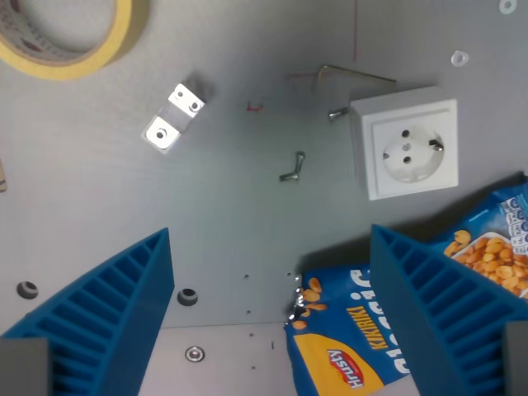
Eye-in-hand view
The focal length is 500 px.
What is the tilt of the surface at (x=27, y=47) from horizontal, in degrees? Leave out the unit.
90
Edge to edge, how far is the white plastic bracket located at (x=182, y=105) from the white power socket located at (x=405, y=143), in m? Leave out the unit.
0.102
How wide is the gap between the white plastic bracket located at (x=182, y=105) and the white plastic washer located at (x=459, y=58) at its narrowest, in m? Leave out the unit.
0.176
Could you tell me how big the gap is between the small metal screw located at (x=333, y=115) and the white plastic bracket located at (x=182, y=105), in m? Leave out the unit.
0.091
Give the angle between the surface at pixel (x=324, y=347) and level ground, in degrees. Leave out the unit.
3
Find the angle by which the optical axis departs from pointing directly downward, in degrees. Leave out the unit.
22
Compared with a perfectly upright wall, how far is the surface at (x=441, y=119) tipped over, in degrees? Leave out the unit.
74
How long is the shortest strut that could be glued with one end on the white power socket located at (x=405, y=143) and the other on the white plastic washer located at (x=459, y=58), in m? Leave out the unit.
0.022
